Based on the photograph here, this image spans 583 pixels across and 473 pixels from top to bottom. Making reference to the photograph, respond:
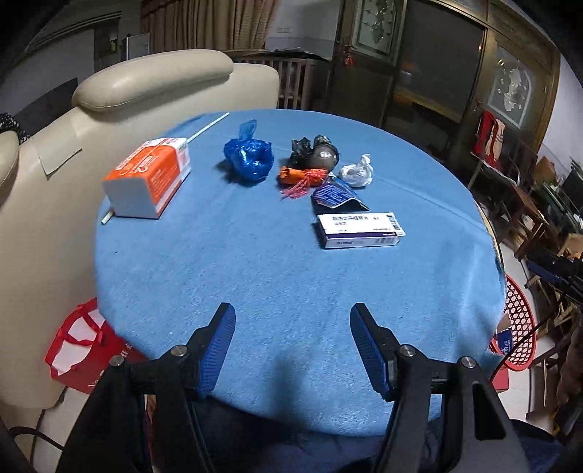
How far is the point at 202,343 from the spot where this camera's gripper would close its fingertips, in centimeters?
6.3

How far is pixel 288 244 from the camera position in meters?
0.26

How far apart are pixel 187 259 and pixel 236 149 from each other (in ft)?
0.60

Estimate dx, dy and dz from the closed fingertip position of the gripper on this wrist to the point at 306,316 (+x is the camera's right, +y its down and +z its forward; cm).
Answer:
(1.5, 2.7, 7.2)

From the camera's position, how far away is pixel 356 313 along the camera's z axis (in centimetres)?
10.1

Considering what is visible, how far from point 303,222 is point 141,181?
217 mm

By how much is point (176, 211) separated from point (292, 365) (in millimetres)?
248

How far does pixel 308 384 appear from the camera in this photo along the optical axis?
0.16m

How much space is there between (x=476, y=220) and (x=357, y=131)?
1.379ft

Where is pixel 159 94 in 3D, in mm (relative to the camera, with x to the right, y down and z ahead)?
(-337, -397, 394)

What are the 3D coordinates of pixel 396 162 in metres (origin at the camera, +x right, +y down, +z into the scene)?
(0.255, -0.213, 0.471)

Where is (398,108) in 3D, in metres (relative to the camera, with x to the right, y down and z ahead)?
(1.276, -1.679, 2.041)

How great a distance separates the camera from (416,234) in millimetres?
300

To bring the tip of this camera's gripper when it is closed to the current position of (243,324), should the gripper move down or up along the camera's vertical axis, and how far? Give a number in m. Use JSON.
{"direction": "down", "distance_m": 0.032}

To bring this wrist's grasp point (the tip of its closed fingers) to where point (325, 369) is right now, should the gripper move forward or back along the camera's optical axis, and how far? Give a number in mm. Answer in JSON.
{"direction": "forward", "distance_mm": 38}

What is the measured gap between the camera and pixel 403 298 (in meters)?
0.22

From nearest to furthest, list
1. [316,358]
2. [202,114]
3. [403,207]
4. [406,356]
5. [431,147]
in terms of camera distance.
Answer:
[406,356] < [316,358] < [403,207] < [202,114] < [431,147]

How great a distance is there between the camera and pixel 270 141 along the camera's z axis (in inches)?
18.13

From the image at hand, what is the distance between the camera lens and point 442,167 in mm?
529

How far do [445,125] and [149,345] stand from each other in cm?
307.1

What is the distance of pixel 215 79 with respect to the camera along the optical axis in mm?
530

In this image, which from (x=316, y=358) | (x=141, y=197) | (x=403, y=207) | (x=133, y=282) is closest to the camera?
(x=316, y=358)

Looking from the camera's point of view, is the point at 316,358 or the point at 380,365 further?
the point at 316,358

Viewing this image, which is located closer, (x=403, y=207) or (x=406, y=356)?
(x=406, y=356)

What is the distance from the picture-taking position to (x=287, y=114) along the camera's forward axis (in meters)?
0.64

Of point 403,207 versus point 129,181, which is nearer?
point 129,181

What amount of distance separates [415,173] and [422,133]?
248.9cm
